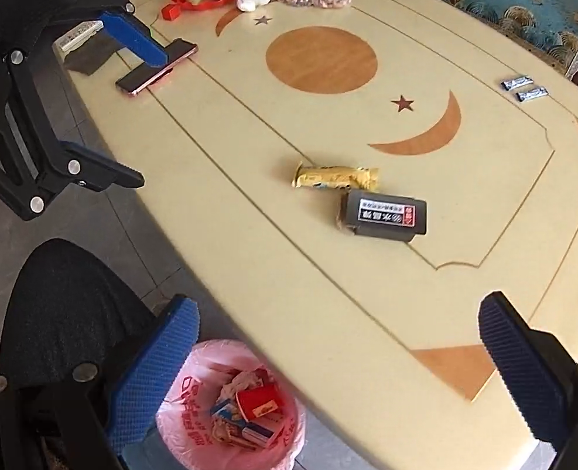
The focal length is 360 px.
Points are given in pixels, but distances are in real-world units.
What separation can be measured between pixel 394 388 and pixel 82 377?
14.07 inches

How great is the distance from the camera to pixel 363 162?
484 millimetres

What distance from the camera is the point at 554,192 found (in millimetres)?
440

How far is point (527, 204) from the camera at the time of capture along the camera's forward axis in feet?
1.435

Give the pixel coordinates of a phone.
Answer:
(152,74)

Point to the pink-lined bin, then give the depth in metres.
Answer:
(202, 457), 0.540 metres

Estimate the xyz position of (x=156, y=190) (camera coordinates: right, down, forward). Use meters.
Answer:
(-0.193, -0.060, 0.492)

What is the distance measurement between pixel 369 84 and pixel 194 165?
312 millimetres

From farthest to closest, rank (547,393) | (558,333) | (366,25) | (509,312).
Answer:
1. (366,25)
2. (558,333)
3. (509,312)
4. (547,393)

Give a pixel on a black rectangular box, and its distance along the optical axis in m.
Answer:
(386,214), 0.421 m

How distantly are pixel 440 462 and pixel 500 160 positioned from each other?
434 millimetres

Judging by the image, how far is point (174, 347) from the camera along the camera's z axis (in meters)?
0.102

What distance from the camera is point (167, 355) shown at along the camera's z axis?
0.098 meters

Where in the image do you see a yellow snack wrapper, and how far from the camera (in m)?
(337, 177), 0.442 m

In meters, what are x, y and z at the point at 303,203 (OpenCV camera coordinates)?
(0.018, -0.041, 0.466)

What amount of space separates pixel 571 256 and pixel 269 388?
611 millimetres

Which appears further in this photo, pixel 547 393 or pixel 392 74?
pixel 392 74

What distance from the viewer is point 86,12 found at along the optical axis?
15.1 centimetres

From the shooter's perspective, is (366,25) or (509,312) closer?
(509,312)

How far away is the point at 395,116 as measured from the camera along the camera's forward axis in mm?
516

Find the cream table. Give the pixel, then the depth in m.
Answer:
(547, 269), 0.395 m

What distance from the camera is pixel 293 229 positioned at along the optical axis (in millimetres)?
452
